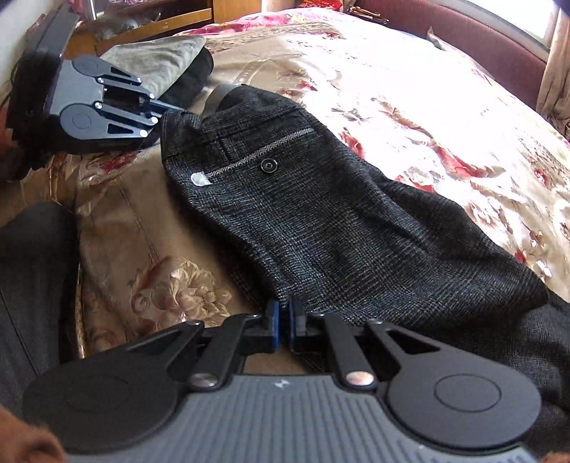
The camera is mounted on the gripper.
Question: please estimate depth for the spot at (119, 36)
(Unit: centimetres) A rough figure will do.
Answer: 76 cm

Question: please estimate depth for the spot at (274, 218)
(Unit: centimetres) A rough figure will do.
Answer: 19 cm

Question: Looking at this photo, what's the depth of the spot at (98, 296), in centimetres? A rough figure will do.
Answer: 20 cm

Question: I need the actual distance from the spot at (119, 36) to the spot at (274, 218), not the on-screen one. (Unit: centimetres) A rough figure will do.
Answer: 127 cm

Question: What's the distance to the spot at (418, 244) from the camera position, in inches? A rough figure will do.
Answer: 7 in

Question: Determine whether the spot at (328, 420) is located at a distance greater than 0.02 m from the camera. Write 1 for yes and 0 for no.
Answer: 1

